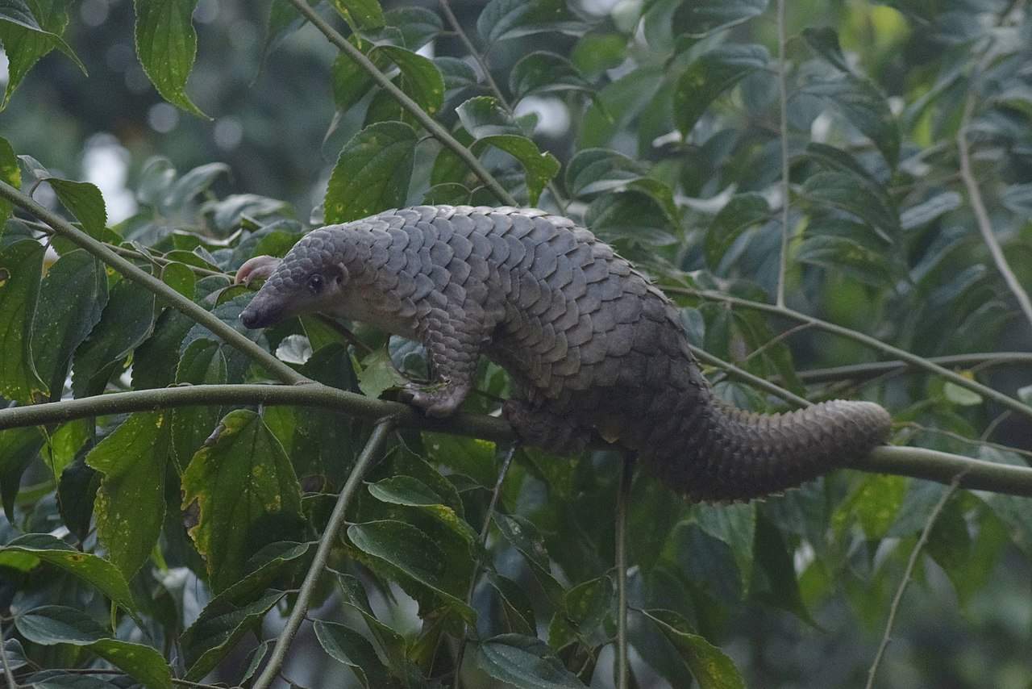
The green leaf located at (240, 496) is approximately 8cm in width.
The maximum extent of the green leaf located at (240, 496) is roughly 12cm.
In camera coordinates, the green leaf located at (240, 496) has a depth of 120cm.
